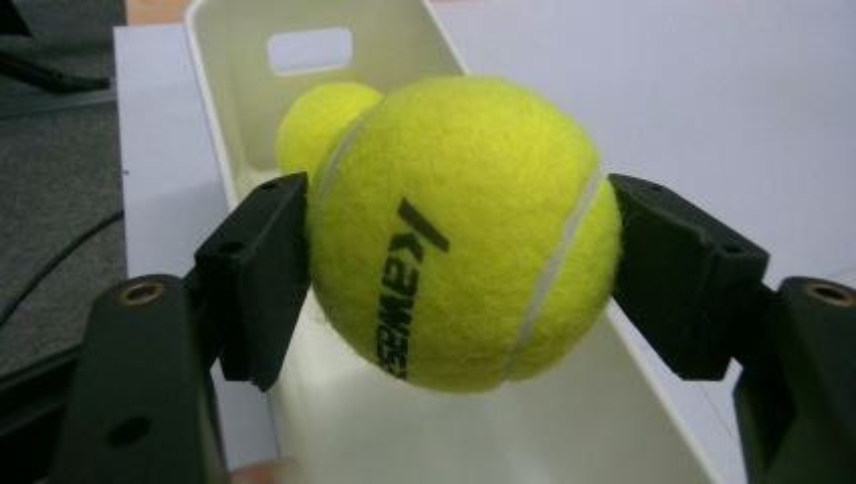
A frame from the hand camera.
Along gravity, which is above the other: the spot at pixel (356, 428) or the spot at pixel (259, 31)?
It's the spot at pixel (259, 31).
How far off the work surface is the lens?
The camera is at 20.6 cm.
